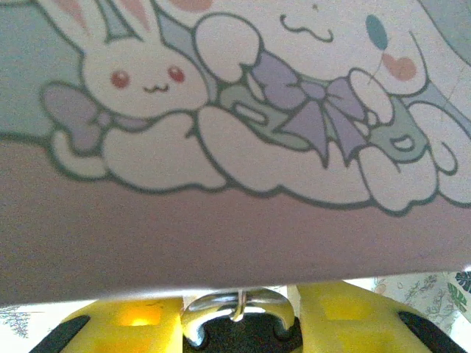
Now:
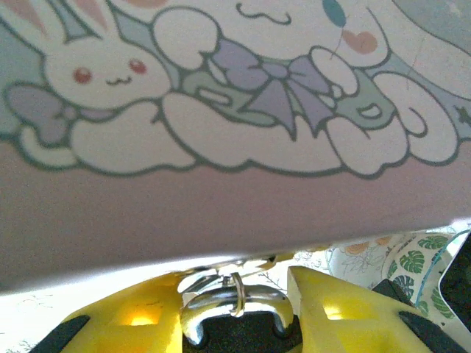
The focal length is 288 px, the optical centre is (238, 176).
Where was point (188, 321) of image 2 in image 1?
moved
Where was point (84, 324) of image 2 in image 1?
on the gripper
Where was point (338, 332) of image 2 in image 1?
on the gripper
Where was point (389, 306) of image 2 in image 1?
on the gripper
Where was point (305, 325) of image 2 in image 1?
on the gripper
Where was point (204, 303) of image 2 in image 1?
moved
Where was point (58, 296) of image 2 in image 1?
hidden
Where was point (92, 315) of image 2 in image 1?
on the gripper
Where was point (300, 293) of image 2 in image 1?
on the gripper
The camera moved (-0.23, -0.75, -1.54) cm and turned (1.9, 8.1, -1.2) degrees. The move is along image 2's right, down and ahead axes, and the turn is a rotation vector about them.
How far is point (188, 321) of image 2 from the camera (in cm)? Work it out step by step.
In image 1: it moved, so can't triangulate
Depth ≈ 7.2 cm
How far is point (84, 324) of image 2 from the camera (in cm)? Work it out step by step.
In image 1: it moves with the camera, so can't triangulate
Depth ≈ 6.1 cm
